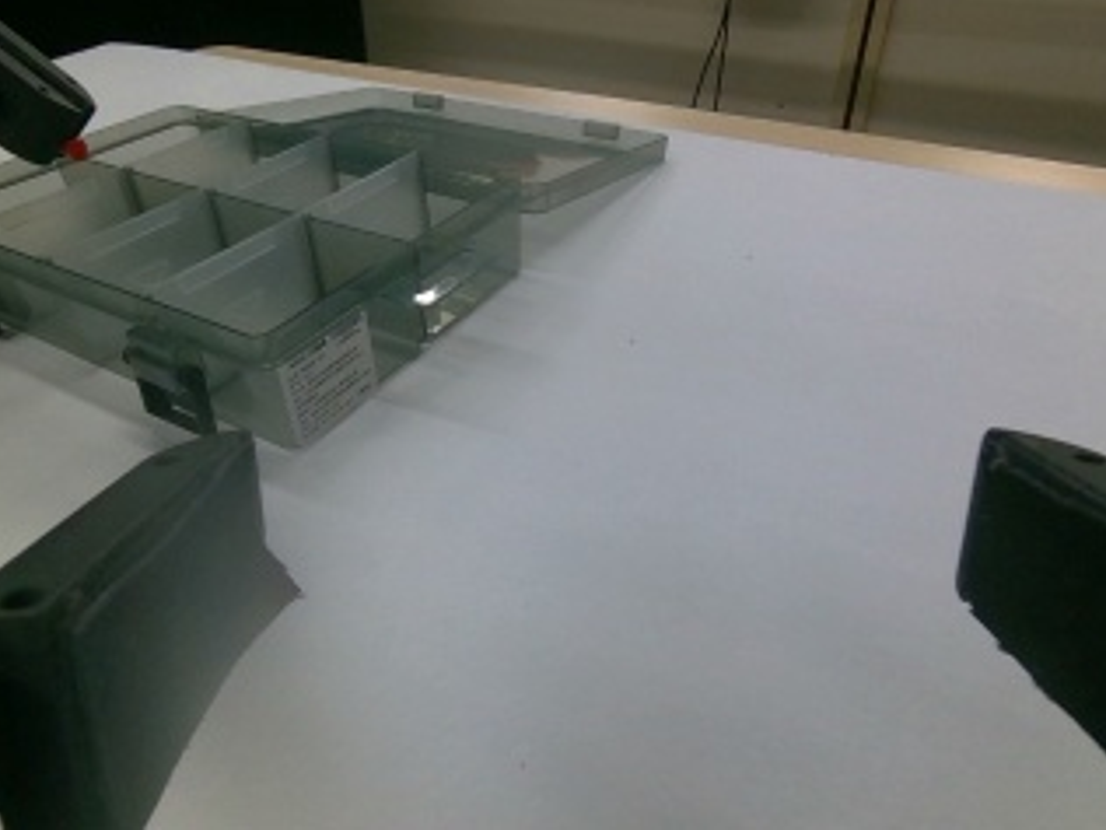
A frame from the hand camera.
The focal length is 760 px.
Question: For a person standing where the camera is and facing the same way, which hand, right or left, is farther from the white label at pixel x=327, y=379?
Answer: Right

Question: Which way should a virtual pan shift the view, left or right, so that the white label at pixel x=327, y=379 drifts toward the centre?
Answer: Left

